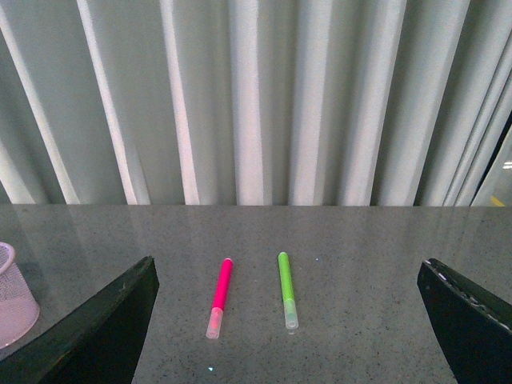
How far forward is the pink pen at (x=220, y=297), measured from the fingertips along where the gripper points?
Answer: 23.0 centimeters.
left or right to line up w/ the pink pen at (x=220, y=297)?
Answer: Left.
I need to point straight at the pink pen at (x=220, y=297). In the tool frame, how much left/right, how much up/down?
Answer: Left: 5.8 centimeters and down: 26.6 centimeters.
